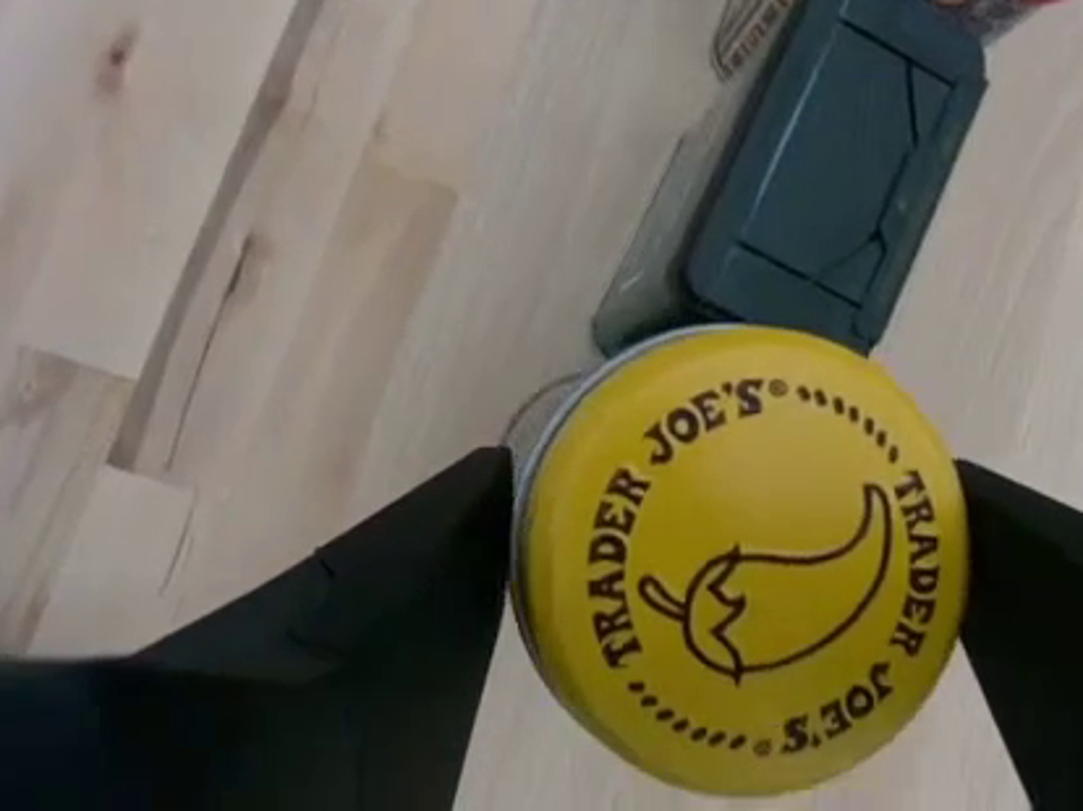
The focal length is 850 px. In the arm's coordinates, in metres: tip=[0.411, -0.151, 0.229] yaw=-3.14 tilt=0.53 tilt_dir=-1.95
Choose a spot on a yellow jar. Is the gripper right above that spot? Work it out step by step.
Yellow jar: pixel (739, 555)
Where the gripper would land: (731, 491)
Error right in the image: about -0.006 m
Error up in the image: about -0.005 m
Image right, in the arm's axes = (cos(yaw), sin(yaw)) = (cos(-3.14), sin(-3.14)) = (-1.000, -0.002)
Image up, in the arm's axes = (-sin(yaw), cos(yaw)) = (0.002, -1.000)
Move = error right * image right + error up * image up = -0.006 * (-1.000, -0.002) + (-0.005) * (0.002, -1.000) = (0.006, 0.005) m
New position = tip + move = (0.411, -0.151) + (0.006, 0.005) = (0.417, -0.146) m
Length of the move = sqrt(0.006^2 + 0.005^2) = 0.008 m
Lined up (within 0.02 m)? 0.008 < 0.02, so yes
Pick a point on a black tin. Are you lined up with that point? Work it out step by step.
Black tin: pixel (835, 145)
Where the gripper would land: (731, 491)
Error right in the image: about 0.018 m
Error up in the image: about 0.050 m
Image right, in the arm's axes = (cos(yaw), sin(yaw)) = (cos(-3.14), sin(-3.14)) = (-1.000, -0.002)
Image up, in the arm's axes = (-sin(yaw), cos(yaw)) = (0.002, -1.000)
Move = error right * image right + error up * image up = 0.018 * (-1.000, -0.002) + 0.050 * (0.002, -1.000) = (-0.018, -0.050) m
New position = tip + move = (0.411, -0.151) + (-0.018, -0.050) = (0.393, -0.201) m
Length of the move = sqrt((-0.018)^2 + (-0.050)^2) = 0.053 m
Lined up (within 0.02 m)? 0.053 >= 0.02, so no
